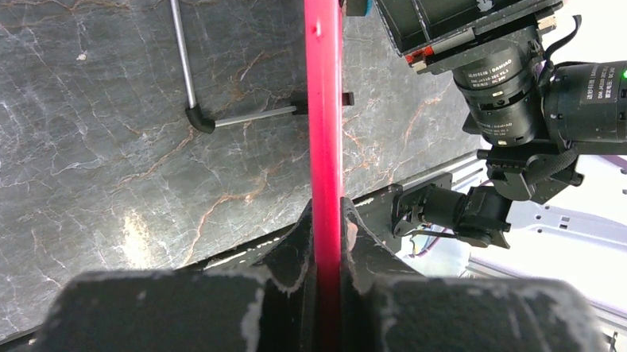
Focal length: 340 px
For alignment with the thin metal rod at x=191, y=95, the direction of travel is left.
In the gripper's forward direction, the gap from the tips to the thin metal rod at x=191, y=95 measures 11.7 centimetres.
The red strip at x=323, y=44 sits 9.3 centimetres from the gripper's fingertips.
